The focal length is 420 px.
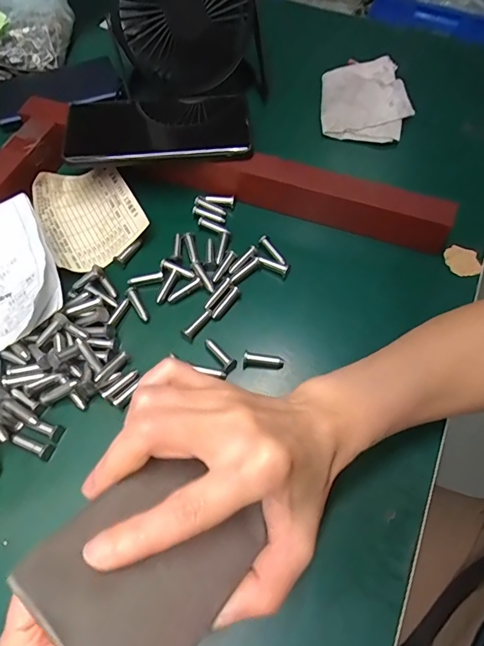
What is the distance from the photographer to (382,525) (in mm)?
270

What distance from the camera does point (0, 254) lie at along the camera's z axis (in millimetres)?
325

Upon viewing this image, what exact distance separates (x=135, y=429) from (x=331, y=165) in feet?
1.28

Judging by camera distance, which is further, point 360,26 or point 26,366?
point 360,26

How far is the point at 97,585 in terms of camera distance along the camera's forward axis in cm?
16.0

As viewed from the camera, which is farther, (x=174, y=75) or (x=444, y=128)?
(x=444, y=128)

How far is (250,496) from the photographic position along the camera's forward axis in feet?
0.56

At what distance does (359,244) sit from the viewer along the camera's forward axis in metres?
0.38

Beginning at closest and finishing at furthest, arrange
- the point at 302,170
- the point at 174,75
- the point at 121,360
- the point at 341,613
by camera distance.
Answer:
1. the point at 341,613
2. the point at 121,360
3. the point at 302,170
4. the point at 174,75

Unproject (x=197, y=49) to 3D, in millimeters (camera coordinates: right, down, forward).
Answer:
(-43, -264, 411)

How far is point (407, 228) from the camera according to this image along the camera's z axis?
341 millimetres

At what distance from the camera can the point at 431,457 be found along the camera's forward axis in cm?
27.8

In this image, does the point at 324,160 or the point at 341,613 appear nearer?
the point at 341,613

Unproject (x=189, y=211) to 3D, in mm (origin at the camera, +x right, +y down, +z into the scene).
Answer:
(-47, -100, 381)

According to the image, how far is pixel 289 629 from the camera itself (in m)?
0.24

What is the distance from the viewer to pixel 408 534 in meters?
0.27

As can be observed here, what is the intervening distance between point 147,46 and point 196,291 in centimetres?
24.3

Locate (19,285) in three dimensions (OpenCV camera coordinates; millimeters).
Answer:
(-169, -29, 321)

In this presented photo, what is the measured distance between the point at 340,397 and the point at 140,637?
0.14 metres

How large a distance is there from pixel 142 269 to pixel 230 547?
0.764ft

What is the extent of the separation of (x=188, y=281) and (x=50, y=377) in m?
0.13

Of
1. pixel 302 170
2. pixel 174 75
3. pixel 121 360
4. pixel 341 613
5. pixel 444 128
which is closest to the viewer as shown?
pixel 341 613

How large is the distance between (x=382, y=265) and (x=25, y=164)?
12.97 inches
